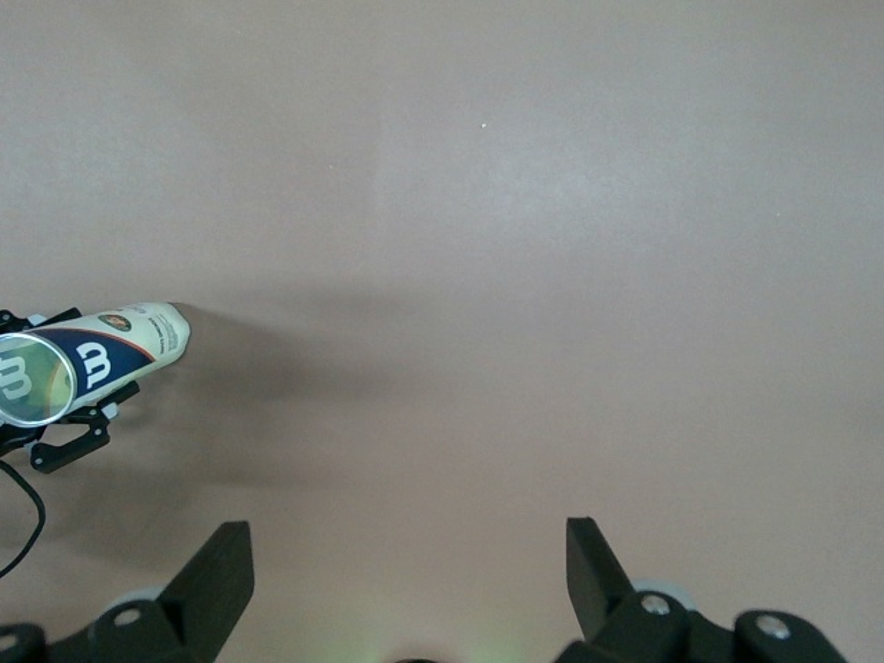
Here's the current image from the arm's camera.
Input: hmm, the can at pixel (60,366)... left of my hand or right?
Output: left
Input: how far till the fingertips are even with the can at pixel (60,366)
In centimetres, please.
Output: 27.9
